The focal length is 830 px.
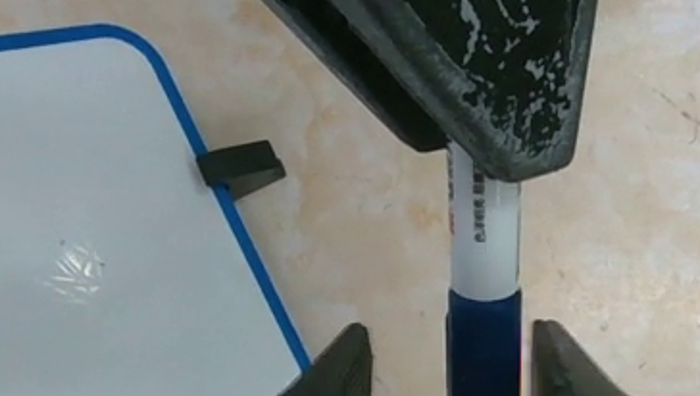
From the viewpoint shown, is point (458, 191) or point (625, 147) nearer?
point (458, 191)

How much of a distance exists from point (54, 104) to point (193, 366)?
0.11 m

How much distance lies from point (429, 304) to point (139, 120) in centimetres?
13.8

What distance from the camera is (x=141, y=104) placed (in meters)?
0.34

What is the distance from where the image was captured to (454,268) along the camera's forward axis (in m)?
0.12

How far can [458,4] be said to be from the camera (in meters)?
0.09

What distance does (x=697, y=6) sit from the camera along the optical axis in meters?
0.34

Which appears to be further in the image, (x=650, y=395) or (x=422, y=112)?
(x=650, y=395)

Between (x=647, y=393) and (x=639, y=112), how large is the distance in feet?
0.39

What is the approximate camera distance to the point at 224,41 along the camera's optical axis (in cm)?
37.2

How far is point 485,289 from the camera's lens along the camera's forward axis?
11.7cm

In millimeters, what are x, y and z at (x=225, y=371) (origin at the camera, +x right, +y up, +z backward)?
(-45, -64, -311)

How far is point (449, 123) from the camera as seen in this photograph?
3.85 inches

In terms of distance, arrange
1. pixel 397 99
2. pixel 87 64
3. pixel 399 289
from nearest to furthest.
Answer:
pixel 397 99, pixel 87 64, pixel 399 289

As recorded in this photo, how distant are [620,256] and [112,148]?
0.20m

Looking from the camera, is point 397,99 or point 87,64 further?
point 87,64

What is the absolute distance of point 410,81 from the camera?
3.64 inches

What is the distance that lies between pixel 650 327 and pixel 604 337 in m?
0.02

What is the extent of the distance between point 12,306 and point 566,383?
0.714 ft

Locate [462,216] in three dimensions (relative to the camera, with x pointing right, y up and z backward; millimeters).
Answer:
(16, -3, -113)

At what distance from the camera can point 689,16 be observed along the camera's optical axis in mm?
338

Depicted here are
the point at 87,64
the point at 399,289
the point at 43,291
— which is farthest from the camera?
the point at 399,289

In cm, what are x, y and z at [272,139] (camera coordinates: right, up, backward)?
(-3.2, 2.5, -36.6)
